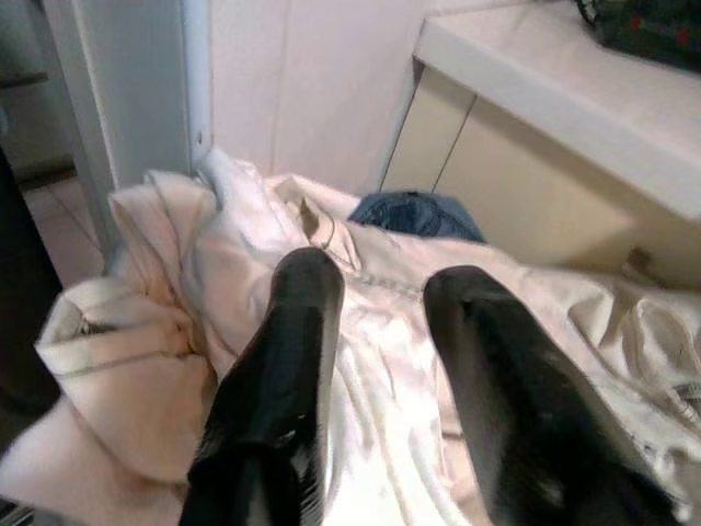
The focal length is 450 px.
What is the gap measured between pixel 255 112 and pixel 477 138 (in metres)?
0.201

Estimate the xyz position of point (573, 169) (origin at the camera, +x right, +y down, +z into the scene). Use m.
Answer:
(0.167, -0.066, 0.331)

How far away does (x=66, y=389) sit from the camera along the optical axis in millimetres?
122

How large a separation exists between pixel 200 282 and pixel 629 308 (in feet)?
0.885

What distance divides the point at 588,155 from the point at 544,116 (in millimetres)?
42

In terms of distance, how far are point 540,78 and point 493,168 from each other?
0.078m

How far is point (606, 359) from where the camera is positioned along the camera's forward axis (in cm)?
27.3

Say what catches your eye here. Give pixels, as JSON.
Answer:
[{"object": "blue garment", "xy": [416, 214]}]

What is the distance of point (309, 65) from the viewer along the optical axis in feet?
0.859

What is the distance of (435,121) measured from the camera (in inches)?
15.47

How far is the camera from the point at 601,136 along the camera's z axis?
299mm

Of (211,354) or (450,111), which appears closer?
(211,354)

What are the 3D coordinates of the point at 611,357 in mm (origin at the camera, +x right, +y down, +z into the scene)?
(162, 62, 273)

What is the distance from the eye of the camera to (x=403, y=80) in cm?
34.5

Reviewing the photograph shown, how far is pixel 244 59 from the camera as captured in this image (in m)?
0.227

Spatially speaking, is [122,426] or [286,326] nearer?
[286,326]

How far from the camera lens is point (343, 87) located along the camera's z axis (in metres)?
0.299

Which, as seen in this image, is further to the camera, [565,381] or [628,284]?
[628,284]
